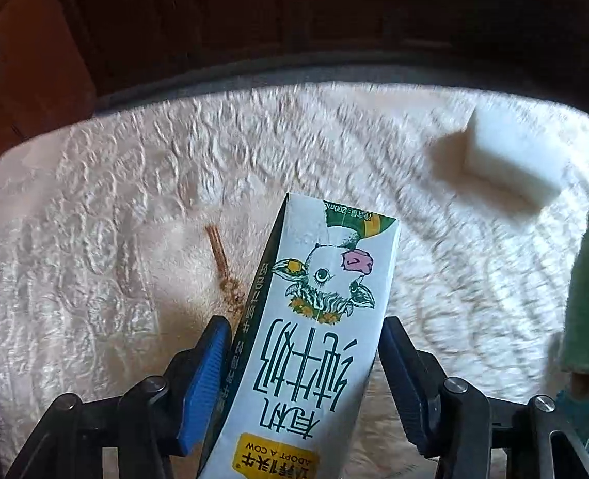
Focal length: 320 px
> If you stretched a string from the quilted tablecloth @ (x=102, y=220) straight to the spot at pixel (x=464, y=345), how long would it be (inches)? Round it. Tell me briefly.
About 10 inches.
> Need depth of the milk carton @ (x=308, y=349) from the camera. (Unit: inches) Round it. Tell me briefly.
Looks like 4 inches.
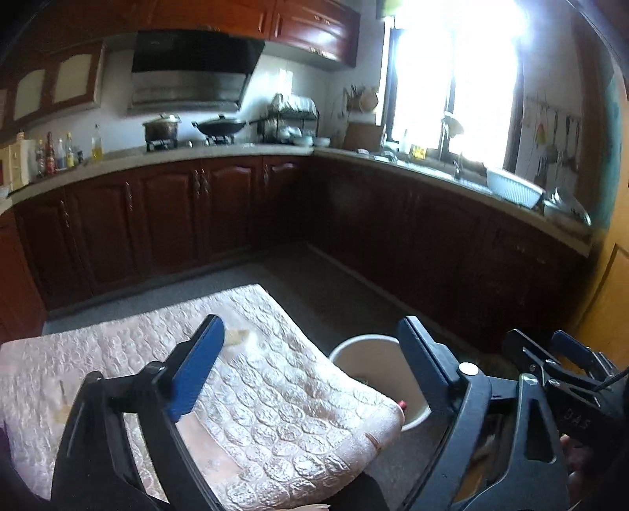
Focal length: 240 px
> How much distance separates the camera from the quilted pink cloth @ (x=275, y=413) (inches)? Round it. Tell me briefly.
About 12 inches from the camera.
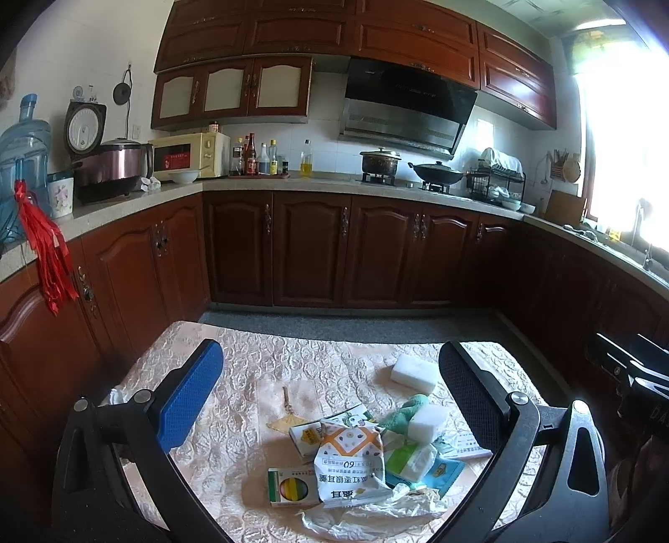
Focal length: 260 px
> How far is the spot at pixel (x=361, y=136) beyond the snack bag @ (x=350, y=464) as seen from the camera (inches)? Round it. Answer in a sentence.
It's 54 inches deeper.
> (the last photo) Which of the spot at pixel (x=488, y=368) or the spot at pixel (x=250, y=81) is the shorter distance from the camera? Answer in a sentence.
That would be the spot at pixel (x=488, y=368).
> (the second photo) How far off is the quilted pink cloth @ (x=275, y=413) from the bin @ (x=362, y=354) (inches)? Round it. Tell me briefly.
Roughly 13 inches in a straight line.
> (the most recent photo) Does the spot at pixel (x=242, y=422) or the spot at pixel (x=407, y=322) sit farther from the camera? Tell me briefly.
the spot at pixel (x=407, y=322)
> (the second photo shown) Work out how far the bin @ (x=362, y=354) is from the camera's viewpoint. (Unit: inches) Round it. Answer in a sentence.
The depth is 23 inches.
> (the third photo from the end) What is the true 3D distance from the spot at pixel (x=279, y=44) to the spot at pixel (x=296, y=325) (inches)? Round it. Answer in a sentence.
That's roughly 48 inches.
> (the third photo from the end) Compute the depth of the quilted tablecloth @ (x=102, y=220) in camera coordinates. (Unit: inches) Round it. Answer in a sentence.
The camera is 8 inches from the quilted tablecloth @ (x=102, y=220).
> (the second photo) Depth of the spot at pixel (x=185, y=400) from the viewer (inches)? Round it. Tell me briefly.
3 inches.
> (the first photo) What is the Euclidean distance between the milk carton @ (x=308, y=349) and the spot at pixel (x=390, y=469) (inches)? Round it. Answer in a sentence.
I'd say 4 inches.
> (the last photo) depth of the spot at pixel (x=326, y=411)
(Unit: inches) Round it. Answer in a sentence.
The spot at pixel (x=326, y=411) sits about 15 inches away.
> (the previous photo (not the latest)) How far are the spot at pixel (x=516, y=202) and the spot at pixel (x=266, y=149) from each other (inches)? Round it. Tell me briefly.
Approximately 56 inches.
